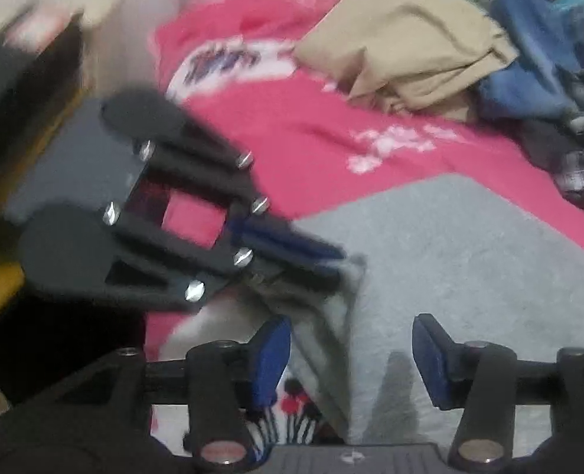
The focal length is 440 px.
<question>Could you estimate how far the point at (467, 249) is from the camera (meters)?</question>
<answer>0.29 meters</answer>
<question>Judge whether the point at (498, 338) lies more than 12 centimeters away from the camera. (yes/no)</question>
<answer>Yes</answer>
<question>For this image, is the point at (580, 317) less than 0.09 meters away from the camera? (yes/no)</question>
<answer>No</answer>
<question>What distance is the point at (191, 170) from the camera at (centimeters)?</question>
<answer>21 centimeters</answer>
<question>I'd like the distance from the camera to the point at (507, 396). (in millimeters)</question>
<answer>71 millimeters</answer>
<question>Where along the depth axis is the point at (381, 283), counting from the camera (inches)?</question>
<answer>10 inches</answer>
